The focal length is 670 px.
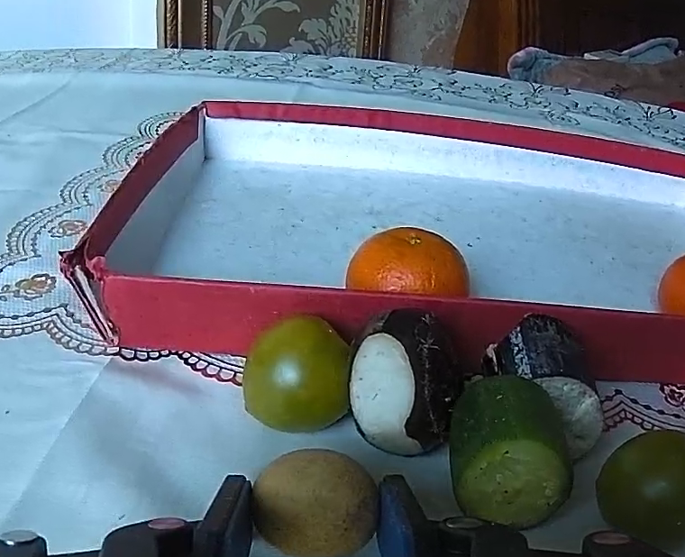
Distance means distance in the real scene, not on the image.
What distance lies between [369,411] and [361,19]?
1032 millimetres

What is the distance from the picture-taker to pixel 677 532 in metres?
0.155

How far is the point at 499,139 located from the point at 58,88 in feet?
1.197

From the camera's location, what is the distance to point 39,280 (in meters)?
0.261

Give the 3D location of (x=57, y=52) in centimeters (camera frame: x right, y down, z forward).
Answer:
(-30.6, -25.0, 65.9)

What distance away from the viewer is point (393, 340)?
0.595ft

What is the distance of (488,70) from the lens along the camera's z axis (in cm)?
125.7

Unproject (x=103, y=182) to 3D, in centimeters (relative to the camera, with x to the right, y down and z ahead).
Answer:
(-13.1, -5.4, 35.3)

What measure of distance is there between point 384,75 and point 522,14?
0.721 metres

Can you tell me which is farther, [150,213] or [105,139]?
[105,139]

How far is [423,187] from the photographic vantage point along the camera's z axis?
1.202 feet

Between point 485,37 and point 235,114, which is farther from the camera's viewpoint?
point 485,37

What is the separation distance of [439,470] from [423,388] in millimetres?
30

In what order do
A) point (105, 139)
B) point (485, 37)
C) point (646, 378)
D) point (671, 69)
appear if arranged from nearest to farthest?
point (646, 378), point (105, 139), point (485, 37), point (671, 69)

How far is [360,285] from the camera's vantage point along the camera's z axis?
230 millimetres

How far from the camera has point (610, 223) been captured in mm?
351

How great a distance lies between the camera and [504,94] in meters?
0.611

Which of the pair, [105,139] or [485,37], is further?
[485,37]

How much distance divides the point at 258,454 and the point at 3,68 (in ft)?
1.911

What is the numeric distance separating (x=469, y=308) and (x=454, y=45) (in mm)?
1217

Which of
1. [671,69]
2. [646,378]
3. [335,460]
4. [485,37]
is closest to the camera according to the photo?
[335,460]

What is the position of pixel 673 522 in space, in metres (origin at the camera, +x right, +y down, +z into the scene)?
(0.088, 0.063, 0.155)

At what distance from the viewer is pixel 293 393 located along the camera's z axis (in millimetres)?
186
